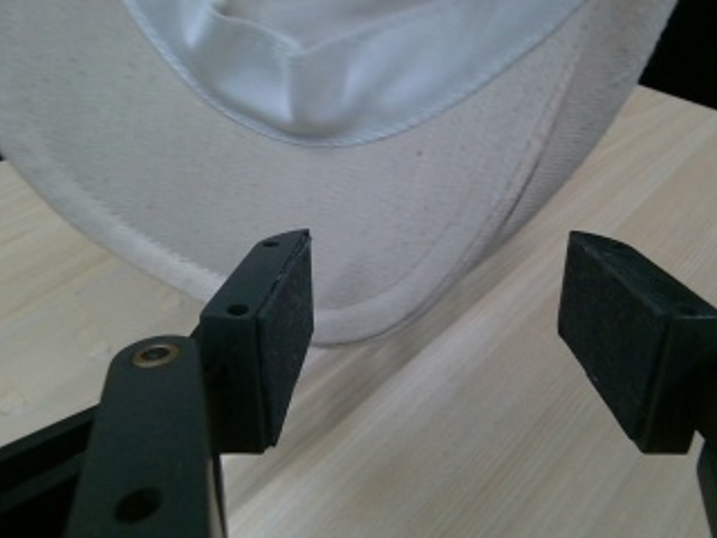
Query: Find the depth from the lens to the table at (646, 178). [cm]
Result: about 33.0cm
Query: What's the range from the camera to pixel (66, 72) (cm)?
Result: about 19.0cm
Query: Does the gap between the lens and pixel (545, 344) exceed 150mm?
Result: yes
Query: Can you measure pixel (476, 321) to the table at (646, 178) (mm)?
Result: about 181mm
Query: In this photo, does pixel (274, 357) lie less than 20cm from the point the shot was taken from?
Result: yes
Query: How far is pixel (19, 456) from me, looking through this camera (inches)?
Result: about 2.7in
